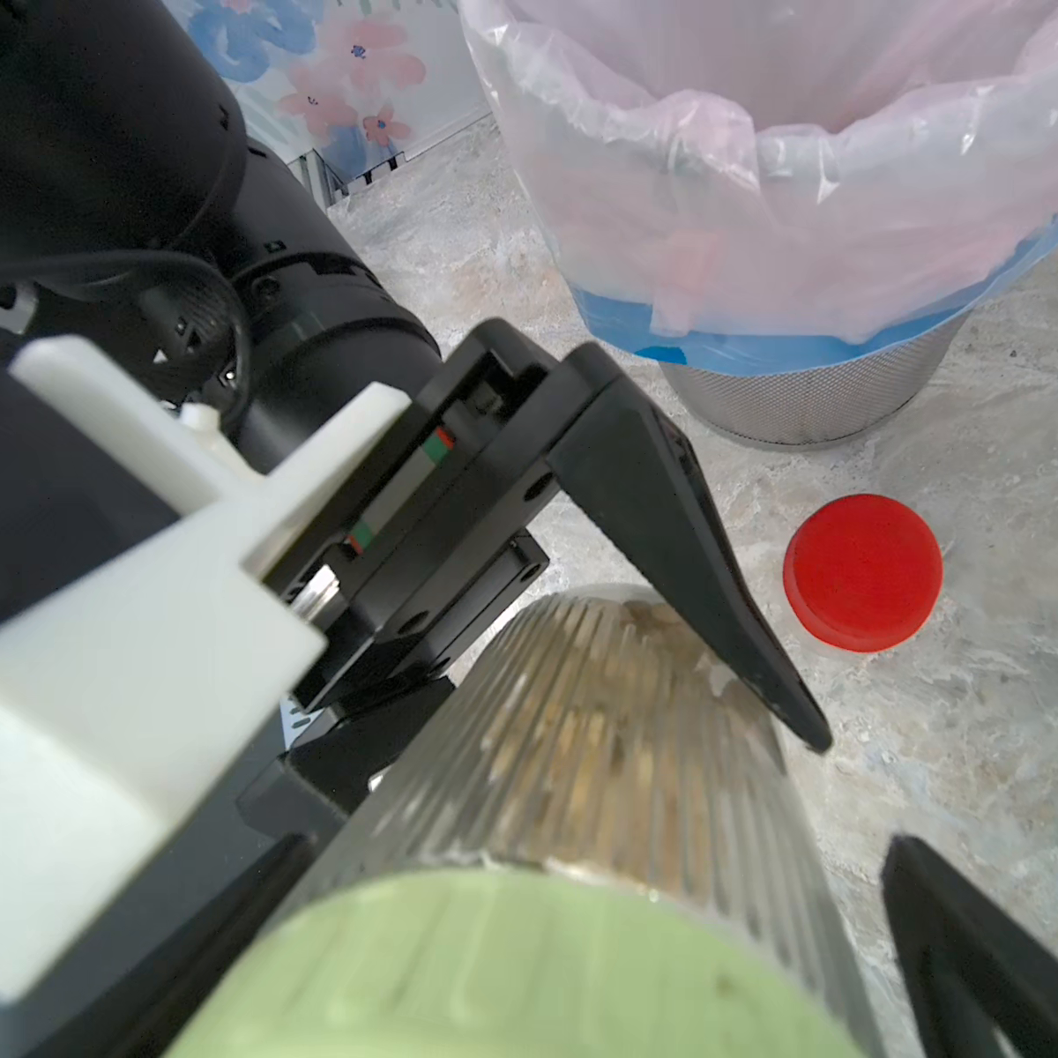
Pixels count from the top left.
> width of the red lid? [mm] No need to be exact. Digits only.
71
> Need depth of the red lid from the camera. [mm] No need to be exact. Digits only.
281
